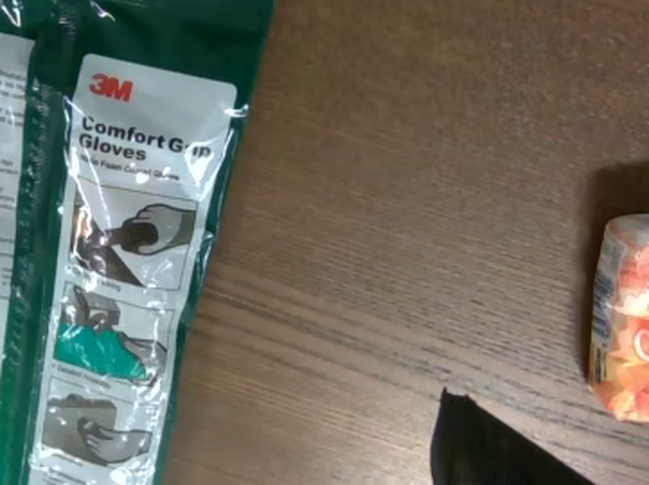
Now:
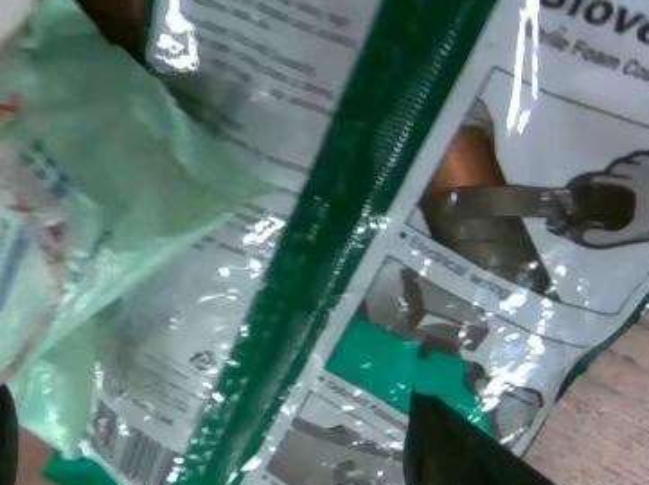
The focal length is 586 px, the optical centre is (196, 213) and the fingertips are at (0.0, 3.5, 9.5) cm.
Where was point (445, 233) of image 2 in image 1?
[84, 262]
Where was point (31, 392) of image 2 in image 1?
out of view
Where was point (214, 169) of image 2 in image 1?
out of view
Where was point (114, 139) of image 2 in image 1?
out of view
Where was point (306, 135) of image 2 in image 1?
[7, 222]
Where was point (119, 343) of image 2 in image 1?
out of view
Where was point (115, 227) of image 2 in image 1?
out of view
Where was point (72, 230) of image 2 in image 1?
out of view
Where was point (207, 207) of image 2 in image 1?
out of view
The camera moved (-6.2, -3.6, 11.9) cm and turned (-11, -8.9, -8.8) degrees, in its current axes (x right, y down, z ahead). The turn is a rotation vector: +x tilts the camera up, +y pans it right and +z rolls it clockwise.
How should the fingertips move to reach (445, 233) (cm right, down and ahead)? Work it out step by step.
Same point in image 1: (84, 262)
Lens distortion: small
Corrected for the turn = (84, 262) rotated by (11, 8.9, 8.8) degrees = (179, 139)
Parallax in x = 179 − 445 = -266 px
Pixels from centre = 179 − 196 = -17 px
Depth = (focal length × move right − pixels from centre × move ahead) ÷ parallax = (586 × (-6.2) − (-17) × 11.9) ÷ (-266) = (-3633.2 − (-202.3)) ÷ (-266) = -3430.9 ÷ (-266) = 12.9 cm
Right of the camera = (x − centre x) × depth ÷ focal length = (445 − 196) × 12.9 ÷ 586 = 5.5 cm
Down from the camera = (y − centre y) × depth ÷ focal length = (233 − 213) × 12.9 ÷ 586 = 0.4 cm
Offset = (right, down, depth) − fingertips = (5.5, 0.4, 12.9) − (0.0, 3.5, 9.5) = (5.5, -3.1, 3.4) cm
If I closed now, would that point be between the fingertips? no
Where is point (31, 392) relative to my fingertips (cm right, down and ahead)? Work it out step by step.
Same point in image 1: out of view, so can't triangulate
Estimated depth ≈ 16.9 cm
Right of the camera = (x − centre x) × depth ÷ focal length = (31 − 196) × 16.9 ÷ 586 = -4.8 cm
Down from the camera = (y − centre y) × depth ÷ focal length = (392 − 213) × 16.9 ÷ 586 = 5.2 cm
Offset = (right, down, depth) − fingertips = (-4.8, 5.2, 16.9) − (0.0, 3.5, 9.5) = (-4.8, 1.7, 7.4) cm
If I closed now, would that point be between the fingertips? no
